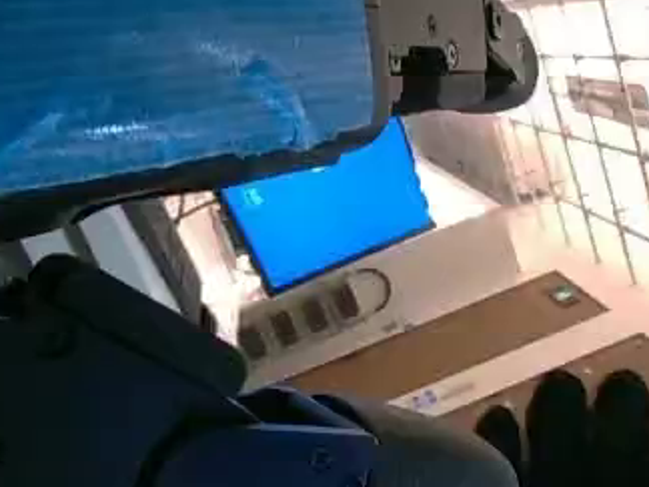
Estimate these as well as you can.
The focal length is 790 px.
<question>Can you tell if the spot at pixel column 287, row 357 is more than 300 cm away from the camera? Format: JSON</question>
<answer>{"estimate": true}</answer>
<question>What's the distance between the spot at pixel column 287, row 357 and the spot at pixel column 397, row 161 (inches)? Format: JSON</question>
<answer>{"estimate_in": 151.4}</answer>
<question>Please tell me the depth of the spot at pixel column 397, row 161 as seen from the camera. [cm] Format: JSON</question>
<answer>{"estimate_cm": 143.9}</answer>
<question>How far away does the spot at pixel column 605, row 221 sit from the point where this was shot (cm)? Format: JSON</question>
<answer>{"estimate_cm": 509.6}</answer>
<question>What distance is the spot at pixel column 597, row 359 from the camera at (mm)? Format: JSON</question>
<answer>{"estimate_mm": 3923}</answer>
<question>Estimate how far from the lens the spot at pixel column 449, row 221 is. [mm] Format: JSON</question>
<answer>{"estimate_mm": 5195}</answer>
